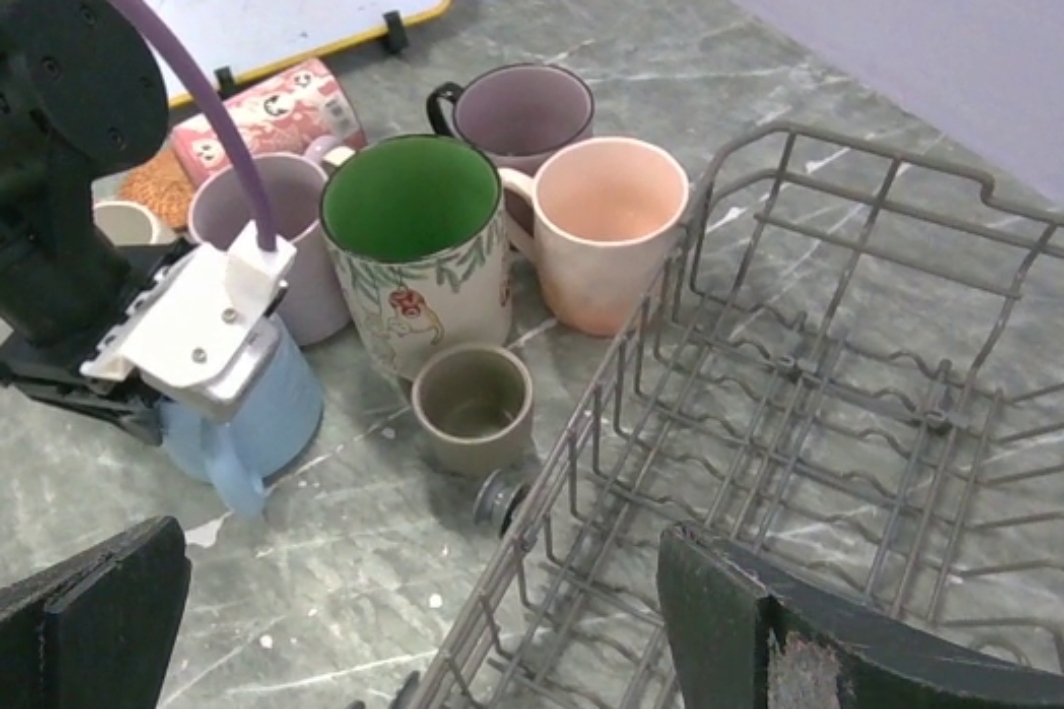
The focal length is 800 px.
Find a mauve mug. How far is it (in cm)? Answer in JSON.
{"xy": [520, 112], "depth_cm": 54.1}
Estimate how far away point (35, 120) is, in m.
0.25
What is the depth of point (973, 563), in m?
0.41
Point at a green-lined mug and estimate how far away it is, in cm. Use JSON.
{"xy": [411, 208], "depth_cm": 49.8}
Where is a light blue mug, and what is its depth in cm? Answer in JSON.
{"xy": [236, 454], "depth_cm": 44.0}
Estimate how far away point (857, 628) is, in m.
0.09
